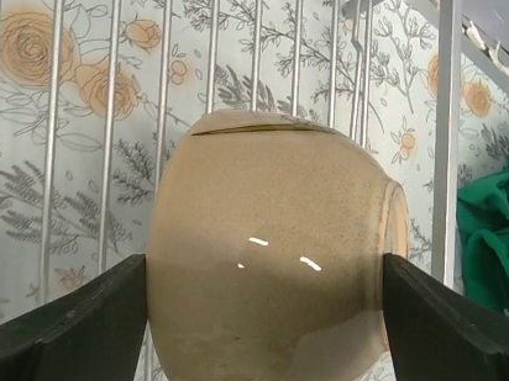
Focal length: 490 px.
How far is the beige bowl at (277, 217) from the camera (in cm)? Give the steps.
True size ≈ 6.8 cm
Edge pixels: (147, 259), (379, 259)
Size in the image = 379 - 147 = 232 px
Depth = focal length × true size / size in the image = 490 × 6.8 / 232 = 14.4 cm
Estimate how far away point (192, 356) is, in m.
0.139
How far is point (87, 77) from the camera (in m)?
0.250
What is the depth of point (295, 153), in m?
0.152
